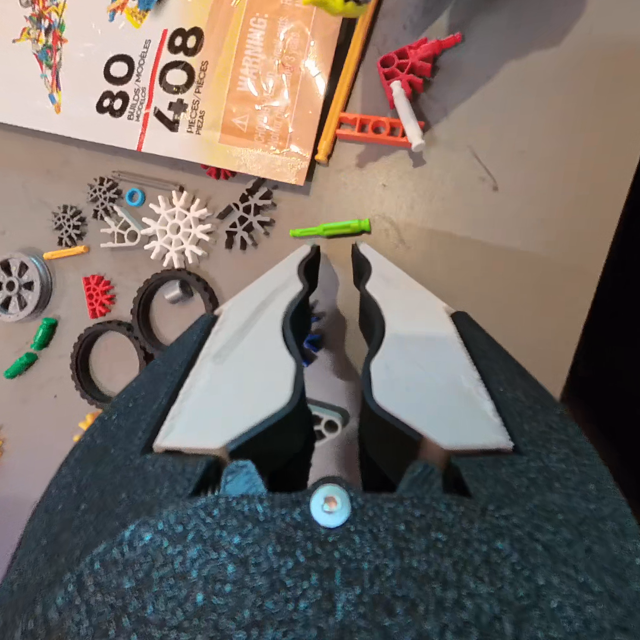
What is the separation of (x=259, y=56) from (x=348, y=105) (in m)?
0.044

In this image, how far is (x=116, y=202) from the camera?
18.3 cm

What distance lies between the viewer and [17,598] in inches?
2.06

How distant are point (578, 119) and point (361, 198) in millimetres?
94

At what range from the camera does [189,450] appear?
6.7 cm

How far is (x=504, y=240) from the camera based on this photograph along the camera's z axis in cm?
14.0

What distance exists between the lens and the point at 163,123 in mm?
159

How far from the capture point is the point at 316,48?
0.138 meters

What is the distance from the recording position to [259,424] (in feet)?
0.229

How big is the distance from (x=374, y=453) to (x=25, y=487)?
22.1cm

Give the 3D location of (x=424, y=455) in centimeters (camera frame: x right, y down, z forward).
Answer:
(2.0, 2.4, 6.6)

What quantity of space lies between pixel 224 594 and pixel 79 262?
0.642ft

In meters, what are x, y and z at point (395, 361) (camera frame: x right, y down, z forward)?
(0.018, 0.009, 0.081)

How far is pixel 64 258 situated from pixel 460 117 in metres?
0.213

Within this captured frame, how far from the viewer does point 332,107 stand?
146mm

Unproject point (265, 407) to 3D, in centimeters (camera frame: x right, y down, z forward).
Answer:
(-1.0, 1.7, 7.3)

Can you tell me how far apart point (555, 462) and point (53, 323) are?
22.6 centimetres

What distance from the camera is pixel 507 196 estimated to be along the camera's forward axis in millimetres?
138
